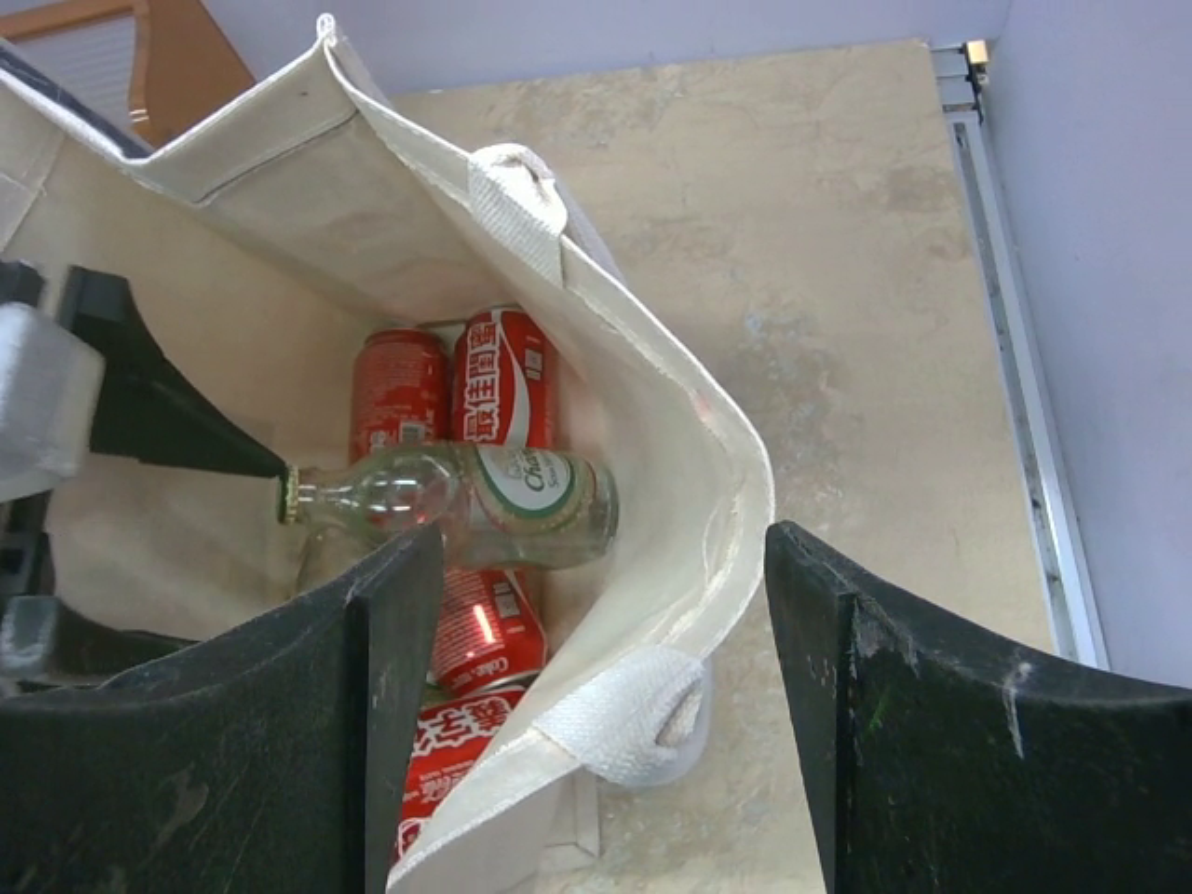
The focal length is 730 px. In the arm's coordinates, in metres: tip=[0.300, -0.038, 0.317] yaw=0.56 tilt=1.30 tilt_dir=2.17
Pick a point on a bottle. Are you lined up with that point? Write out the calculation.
Bottle: pixel (487, 505)
Spot straight below the gripper: (686, 685)
Offset right in the image ≈ -0.087 m
Offset up in the image ≈ 0.076 m
Image right, in the arm's axes = (cos(yaw), sin(yaw)) = (cos(0.56), sin(0.56)) = (0.847, 0.531)
Image up, in the arm's axes = (-sin(yaw), cos(yaw)) = (-0.531, 0.847)
Move = offset right · image right + offset up · image up = -0.087 · (0.847, 0.531) + 0.076 · (-0.531, 0.847) = (-0.114, 0.018) m
New position = tip + move = (0.300, -0.038) + (-0.114, 0.018) = (0.186, -0.020) m
Distance to move = √((-0.114)² + 0.018²) = 0.115 m
Lined up (within 0.02 m)? 0.115 ≥ 0.02, so no
